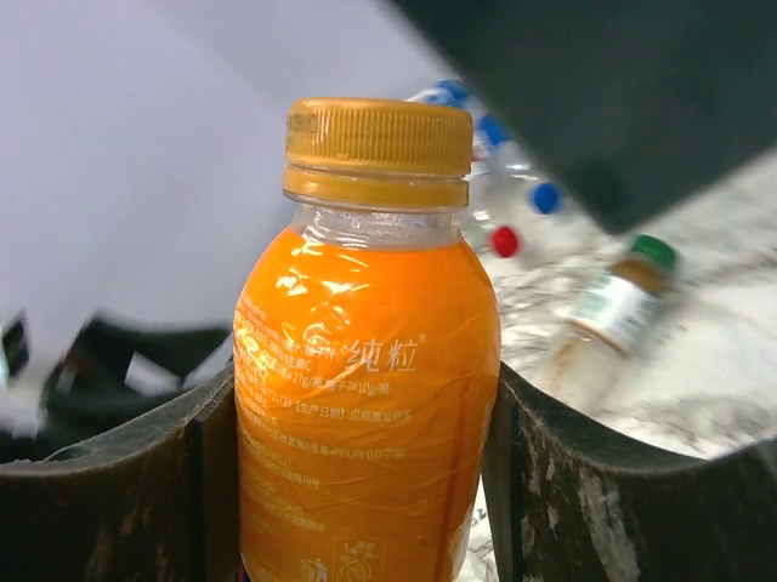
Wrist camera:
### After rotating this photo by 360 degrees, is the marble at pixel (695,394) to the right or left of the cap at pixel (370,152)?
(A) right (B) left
A

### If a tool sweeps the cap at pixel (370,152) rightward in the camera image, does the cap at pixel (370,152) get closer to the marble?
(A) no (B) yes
B

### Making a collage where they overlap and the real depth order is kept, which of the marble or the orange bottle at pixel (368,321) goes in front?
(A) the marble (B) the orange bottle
B

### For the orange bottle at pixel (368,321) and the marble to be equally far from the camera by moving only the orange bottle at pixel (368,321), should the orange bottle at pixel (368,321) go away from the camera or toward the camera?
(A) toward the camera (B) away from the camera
B

